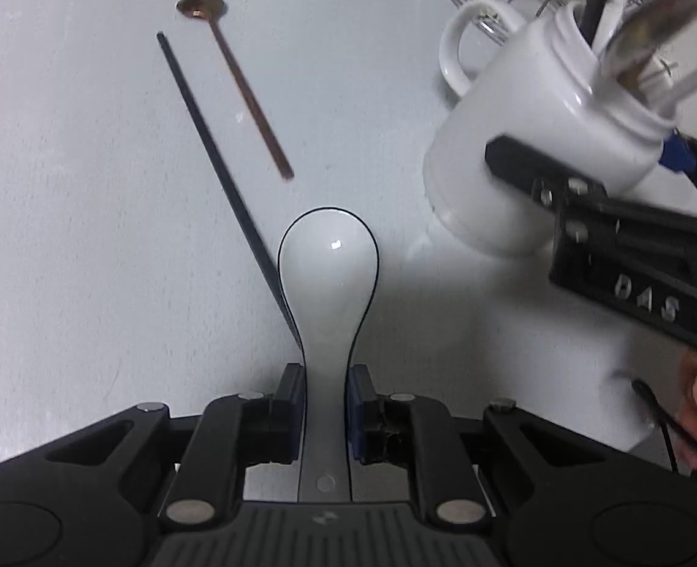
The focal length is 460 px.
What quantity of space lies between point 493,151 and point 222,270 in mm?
128

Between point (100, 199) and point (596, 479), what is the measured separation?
21.7cm

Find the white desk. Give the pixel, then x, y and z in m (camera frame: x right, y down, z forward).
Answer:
[21, 251], at (-0.151, -0.014, 0.174)

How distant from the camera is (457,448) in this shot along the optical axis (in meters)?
0.081

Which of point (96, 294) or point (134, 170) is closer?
point (96, 294)

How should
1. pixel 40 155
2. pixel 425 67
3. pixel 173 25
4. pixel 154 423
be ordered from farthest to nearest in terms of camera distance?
pixel 425 67
pixel 173 25
pixel 40 155
pixel 154 423

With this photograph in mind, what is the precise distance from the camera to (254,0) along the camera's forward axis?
0.854 ft

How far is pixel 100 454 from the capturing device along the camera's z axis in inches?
3.06

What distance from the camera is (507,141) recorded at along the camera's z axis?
173mm

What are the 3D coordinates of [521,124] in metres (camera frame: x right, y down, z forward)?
(0.070, -0.063, 0.169)

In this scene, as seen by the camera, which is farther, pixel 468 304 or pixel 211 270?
pixel 468 304

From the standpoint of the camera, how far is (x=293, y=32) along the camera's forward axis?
260 millimetres

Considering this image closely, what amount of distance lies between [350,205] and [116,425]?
0.559ft

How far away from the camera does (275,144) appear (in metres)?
0.229

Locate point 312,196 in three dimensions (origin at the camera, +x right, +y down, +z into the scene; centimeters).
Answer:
(-1.8, -4.3, 22.7)

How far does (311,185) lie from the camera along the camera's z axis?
229 mm

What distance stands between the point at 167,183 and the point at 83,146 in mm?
52

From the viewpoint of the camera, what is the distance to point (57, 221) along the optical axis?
184mm
